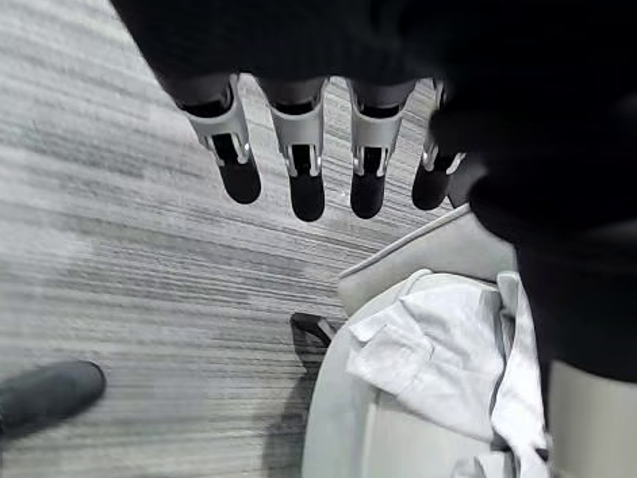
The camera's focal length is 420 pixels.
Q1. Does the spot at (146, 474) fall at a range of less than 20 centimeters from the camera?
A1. No

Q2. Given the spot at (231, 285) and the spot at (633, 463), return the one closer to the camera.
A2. The nearer one is the spot at (633, 463).

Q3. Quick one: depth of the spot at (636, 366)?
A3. It's roughly 5.6 centimeters from the lens.

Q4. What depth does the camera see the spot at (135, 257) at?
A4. About 58.4 centimeters from the camera.

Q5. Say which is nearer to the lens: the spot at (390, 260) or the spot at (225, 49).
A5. The closer one is the spot at (225, 49).

